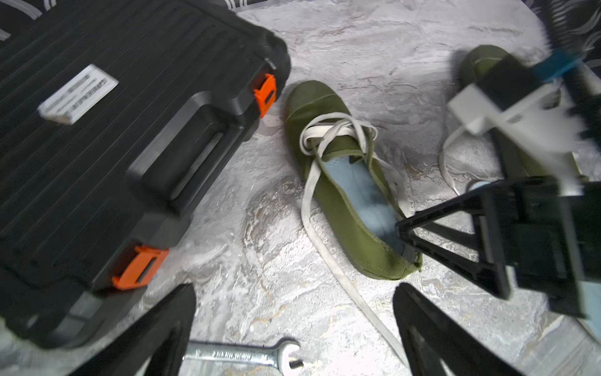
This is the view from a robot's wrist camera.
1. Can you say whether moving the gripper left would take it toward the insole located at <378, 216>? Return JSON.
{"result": false}
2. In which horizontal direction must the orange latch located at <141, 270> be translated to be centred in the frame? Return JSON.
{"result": "right"}
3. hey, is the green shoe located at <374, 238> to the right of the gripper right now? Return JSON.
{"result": true}
